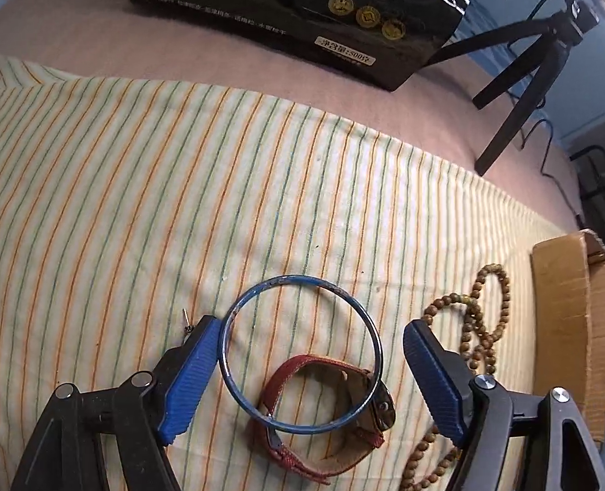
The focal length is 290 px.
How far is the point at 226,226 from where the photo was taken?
0.127 m

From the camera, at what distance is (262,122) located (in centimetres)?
14.7

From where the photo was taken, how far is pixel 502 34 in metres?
0.155

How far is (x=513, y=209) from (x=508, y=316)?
0.107 meters

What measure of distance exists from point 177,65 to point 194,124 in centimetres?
5.3

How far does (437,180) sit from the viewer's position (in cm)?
18.6

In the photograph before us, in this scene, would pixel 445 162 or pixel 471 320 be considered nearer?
pixel 471 320

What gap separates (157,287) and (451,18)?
24.1 cm

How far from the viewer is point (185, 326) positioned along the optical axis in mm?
110

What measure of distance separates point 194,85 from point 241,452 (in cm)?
18.5

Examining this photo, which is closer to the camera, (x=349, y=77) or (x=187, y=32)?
(x=187, y=32)

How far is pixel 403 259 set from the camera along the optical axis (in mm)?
157

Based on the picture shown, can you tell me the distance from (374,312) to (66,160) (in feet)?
0.569

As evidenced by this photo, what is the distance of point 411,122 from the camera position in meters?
0.203

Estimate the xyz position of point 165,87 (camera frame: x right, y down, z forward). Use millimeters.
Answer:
(-76, -86, 130)

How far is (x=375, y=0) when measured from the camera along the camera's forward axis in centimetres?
13.5

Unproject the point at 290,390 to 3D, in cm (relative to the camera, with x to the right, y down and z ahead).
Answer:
(-0.6, 6.4, 11.7)

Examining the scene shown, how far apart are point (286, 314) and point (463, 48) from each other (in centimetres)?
26.9

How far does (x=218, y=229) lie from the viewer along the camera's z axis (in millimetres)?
125

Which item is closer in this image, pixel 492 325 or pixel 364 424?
pixel 364 424

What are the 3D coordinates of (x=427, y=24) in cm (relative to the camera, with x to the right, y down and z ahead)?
(8.4, -15.2, 14.3)
